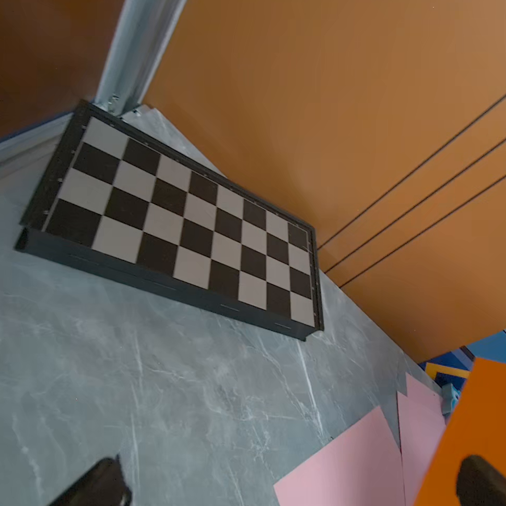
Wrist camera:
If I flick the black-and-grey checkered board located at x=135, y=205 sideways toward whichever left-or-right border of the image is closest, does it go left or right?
left
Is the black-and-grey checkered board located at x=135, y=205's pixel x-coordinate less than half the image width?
yes
